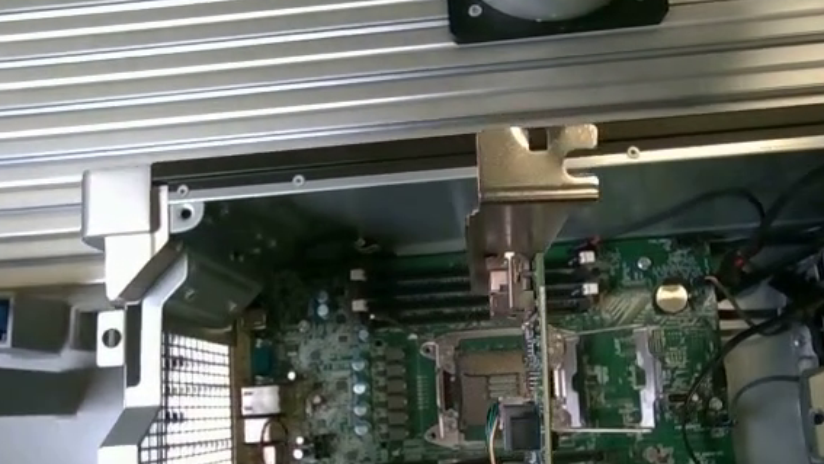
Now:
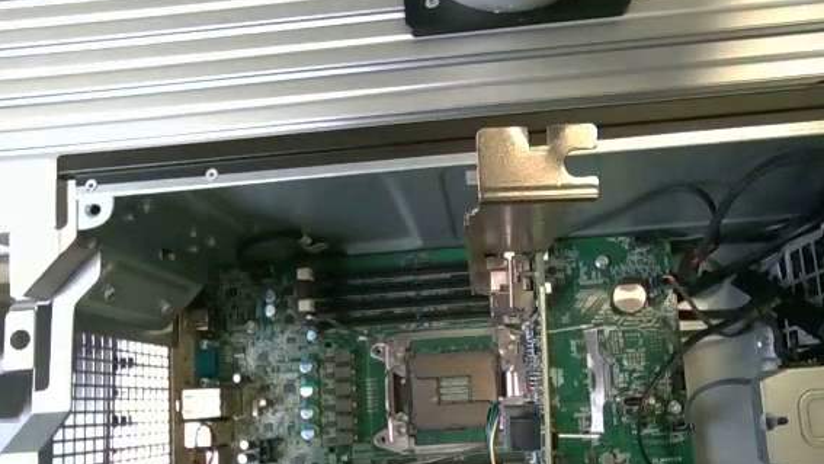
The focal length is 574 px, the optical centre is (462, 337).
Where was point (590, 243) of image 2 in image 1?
[632, 245]
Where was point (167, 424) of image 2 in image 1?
[229, 419]
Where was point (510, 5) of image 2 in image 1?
[553, 13]
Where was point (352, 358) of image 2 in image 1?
[403, 356]
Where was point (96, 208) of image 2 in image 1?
[187, 213]
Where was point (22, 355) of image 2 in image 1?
[114, 353]
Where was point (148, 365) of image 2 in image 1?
[213, 363]
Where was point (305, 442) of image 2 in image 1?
[358, 438]
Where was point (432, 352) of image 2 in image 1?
[480, 350]
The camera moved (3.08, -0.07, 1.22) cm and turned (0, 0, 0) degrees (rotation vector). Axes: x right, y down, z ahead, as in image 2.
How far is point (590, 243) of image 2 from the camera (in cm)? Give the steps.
In image 1: (632, 245)
Lens distortion: small
Corrected for the turn = (632, 245) rotated by (0, 0, 0) degrees = (632, 245)
Parallax in x = 632 - 590 = 42 px
Pixels from centre = 632 - 462 = 170 px
Depth = (focal length * move right - pixels from centre * move ahead) / parallax = (574 * 3.08 - 170 * 1.22) / 42 = (1767.92 - 207.4) / 42 = 1560.52 / 42 = 37.2 cm
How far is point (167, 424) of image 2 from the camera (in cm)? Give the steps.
In image 1: (229, 419)
Lens distortion: small
Corrected for the turn = (229, 419) rotated by (0, 0, 0) degrees = (229, 419)
Parallax in x = 229 - 167 = 62 px
Pixels from centre = 229 - 462 = -233 px
Depth = (focal length * move right - pixels from centre * move ahead) / parallax = (574 * 3.08 - (-233) * 1.22) / 62 = (1767.92 - (-284.26)) / 62 = 2052.18 / 62 = 33.1 cm
